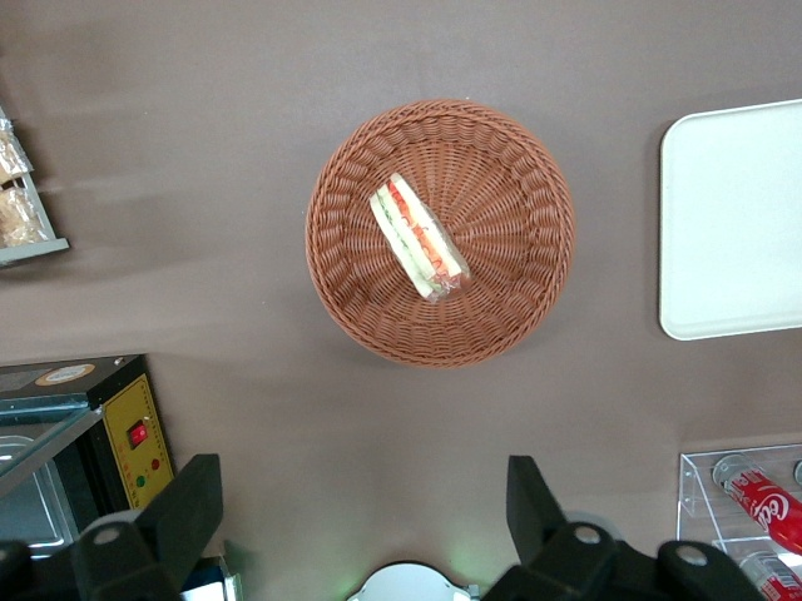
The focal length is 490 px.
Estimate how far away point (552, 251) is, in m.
0.54
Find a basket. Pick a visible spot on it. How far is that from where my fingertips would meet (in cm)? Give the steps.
Where the fingertips would meet: pixel (368, 462), depth ≈ 16.3 cm
Basket: pixel (485, 175), depth ≈ 54.8 cm
Forward = object depth - fingertip depth = 54.8 - 16.3 = 38.5 cm
Right of the fingertips ≈ 10.4 cm
Down from the fingertips ≈ -20.1 cm
Straight-line distance = sqrt(forward^2 + right^2 + down^2) = sqrt(38.5^2 + 10.4^2 + (-20.1)^2) = 44.7 cm
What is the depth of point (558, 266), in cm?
53.3
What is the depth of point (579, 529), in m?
0.10
